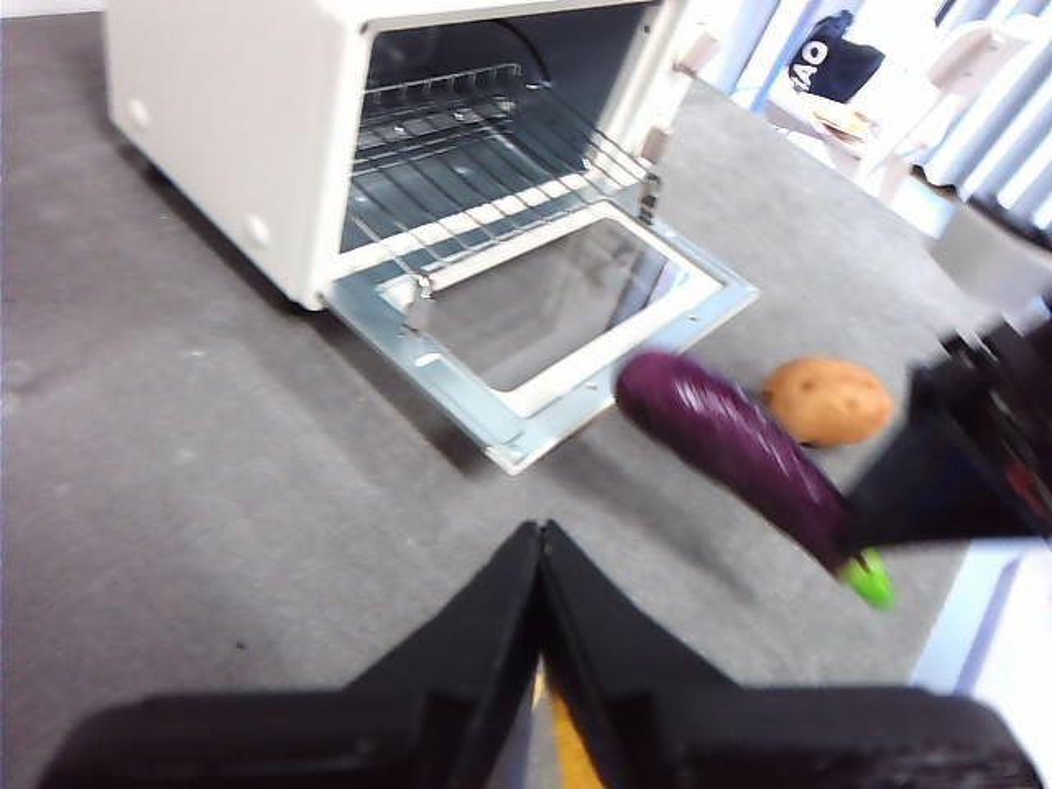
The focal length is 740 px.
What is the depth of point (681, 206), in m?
0.718
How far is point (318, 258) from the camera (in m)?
0.410
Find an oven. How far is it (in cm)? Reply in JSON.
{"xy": [212, 115], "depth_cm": 40.4}
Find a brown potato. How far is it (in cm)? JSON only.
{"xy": [829, 401], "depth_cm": 50.3}
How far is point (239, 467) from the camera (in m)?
0.386
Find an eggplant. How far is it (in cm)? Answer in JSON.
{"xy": [740, 444], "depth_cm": 34.8}
